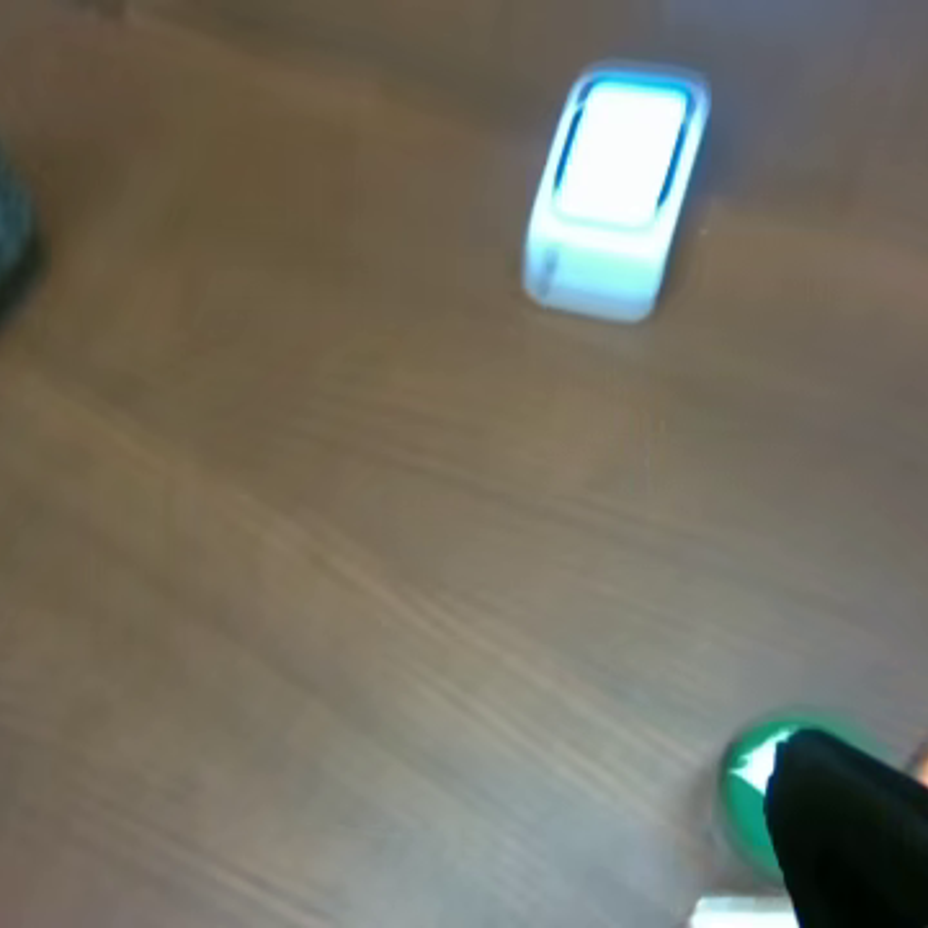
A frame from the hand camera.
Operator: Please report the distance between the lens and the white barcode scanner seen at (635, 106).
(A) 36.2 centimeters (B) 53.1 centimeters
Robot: B
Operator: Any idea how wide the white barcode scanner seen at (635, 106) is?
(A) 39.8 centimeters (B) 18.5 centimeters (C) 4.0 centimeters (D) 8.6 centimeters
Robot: D
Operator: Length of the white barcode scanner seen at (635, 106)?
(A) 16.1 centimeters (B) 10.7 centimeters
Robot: A
